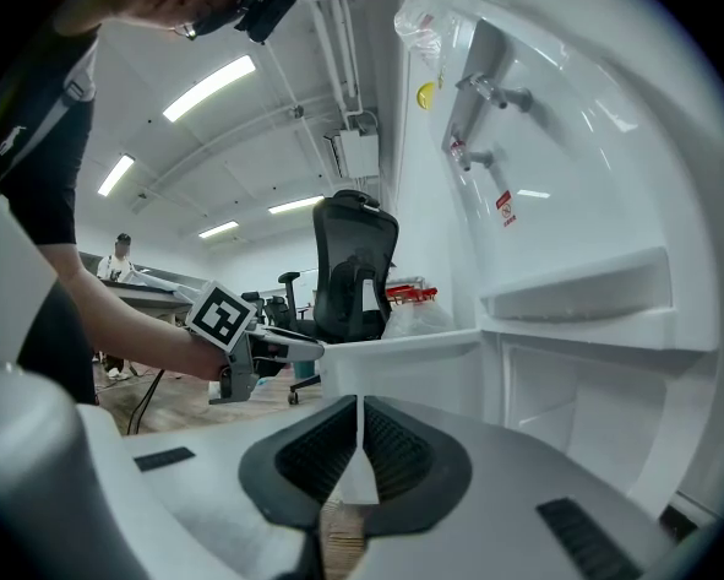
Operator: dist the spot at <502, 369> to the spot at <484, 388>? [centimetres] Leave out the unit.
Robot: 4.3
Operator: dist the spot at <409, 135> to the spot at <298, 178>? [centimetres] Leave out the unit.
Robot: 280.4
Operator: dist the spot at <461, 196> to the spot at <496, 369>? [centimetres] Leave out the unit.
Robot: 30.1
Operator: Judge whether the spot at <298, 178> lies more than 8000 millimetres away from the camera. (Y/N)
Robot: N.
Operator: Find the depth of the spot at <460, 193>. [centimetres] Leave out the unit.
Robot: 28.6
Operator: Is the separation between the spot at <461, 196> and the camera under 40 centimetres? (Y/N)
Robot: Y.
